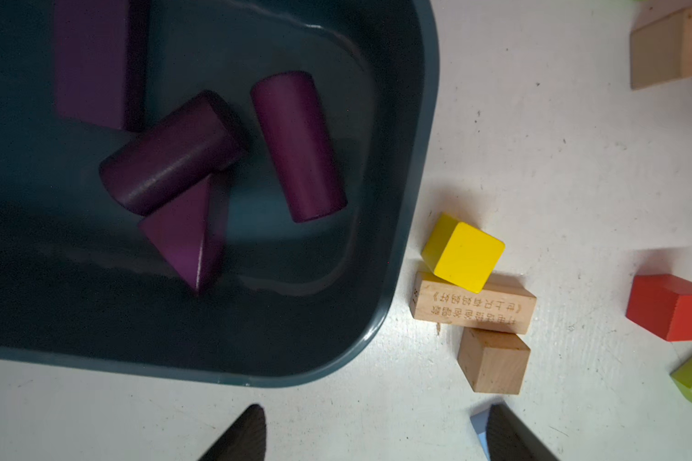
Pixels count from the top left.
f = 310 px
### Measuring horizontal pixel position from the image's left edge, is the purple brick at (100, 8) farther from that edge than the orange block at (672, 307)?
no

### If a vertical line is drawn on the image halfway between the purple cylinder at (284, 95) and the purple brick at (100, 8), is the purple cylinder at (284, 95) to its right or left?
right

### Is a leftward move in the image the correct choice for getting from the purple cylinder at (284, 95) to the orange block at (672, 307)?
no

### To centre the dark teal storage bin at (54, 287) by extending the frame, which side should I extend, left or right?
left

